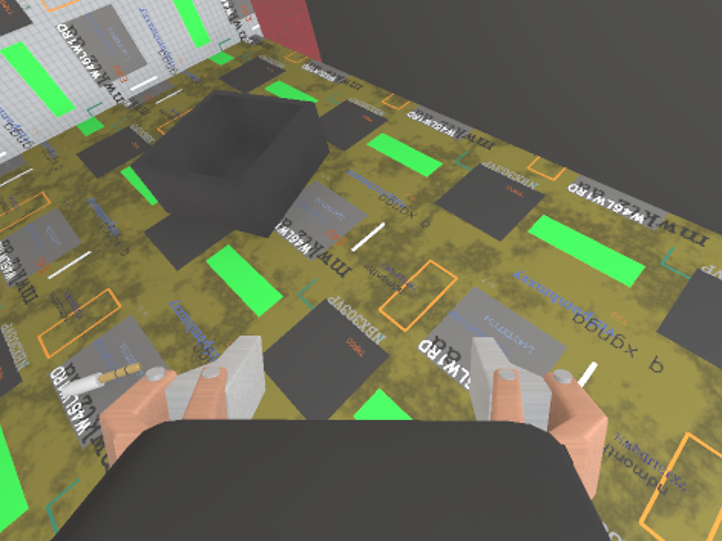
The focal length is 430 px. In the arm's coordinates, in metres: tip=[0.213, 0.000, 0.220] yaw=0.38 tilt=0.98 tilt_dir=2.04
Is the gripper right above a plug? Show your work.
Plug: pixel (97, 380)
Spot straight below the gripper: (412, 467)
Error right in the image ≈ -0.235 m
Error up in the image ≈ 0.062 m
Image right, in the arm's axes = (cos(yaw), sin(yaw)) = (cos(0.38), sin(0.38)) = (0.929, 0.371)
Image up, in the arm's axes = (-sin(yaw), cos(yaw)) = (-0.371, 0.929)
Move = error right * image right + error up * image up = -0.235 * (0.929, 0.371) + 0.062 * (-0.371, 0.929) = (-0.241, -0.030) m
Goal = tip + move = (0.213, 0.000) + (-0.241, -0.030) = (-0.028, -0.030) m
Length of the move = sqrt((-0.241)^2 + (-0.030)^2) = 0.243 m
Lined up (within 0.02 m)? 0.243 >= 0.02, so no
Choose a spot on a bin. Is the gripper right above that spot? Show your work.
Bin: pixel (229, 154)
Spot straight below the gripper: (412, 467)
Error right in the image ≈ -0.207 m
Error up in the image ≈ 0.327 m
Image right, in the arm's axes = (cos(yaw), sin(yaw)) = (cos(0.38), sin(0.38)) = (0.929, 0.371)
Image up, in the arm's axes = (-sin(yaw), cos(yaw)) = (-0.371, 0.929)
Move = error right * image right + error up * image up = -0.207 * (0.929, 0.371) + 0.327 * (-0.371, 0.929) = (-0.314, 0.227) m
Goal = tip + move = (0.213, 0.000) + (-0.314, 0.227) = (-0.101, 0.227) m
Length of the move = sqrt((-0.314)^2 + 0.227^2) = 0.387 m
Lined up (within 0.02 m)? 0.387 >= 0.02, so no
